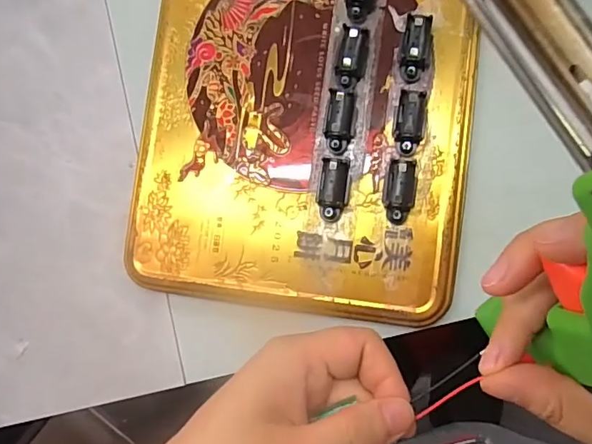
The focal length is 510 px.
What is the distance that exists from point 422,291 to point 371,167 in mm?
75

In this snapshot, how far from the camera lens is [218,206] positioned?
0.305 m

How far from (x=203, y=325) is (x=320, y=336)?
0.141m

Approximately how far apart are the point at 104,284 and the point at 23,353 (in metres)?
0.070

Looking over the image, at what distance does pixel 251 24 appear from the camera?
0.309 meters

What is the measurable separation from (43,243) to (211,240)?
122 mm

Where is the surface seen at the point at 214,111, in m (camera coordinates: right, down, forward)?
(-0.049, -0.066, 0.310)

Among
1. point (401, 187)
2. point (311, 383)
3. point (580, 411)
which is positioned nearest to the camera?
point (580, 411)

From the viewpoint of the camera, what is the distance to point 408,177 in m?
0.282

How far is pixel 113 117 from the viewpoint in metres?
0.341

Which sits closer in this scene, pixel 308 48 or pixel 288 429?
pixel 288 429

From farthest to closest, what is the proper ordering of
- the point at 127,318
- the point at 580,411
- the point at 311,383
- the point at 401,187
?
the point at 127,318 → the point at 401,187 → the point at 311,383 → the point at 580,411

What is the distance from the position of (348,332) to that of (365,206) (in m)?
0.100

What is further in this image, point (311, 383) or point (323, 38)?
point (323, 38)

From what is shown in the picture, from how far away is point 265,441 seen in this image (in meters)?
0.178

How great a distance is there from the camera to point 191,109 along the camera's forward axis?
0.314 m

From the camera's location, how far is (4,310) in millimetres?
346

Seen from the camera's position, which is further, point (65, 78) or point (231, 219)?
point (65, 78)

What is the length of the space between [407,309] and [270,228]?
0.091m

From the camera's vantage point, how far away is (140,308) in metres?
0.324

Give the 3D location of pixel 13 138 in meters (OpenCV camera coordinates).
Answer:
(-0.186, -0.055, 0.349)

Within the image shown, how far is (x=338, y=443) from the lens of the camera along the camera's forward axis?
0.576 ft

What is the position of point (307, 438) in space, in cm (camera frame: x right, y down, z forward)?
(0.4, 7.5, 17.7)
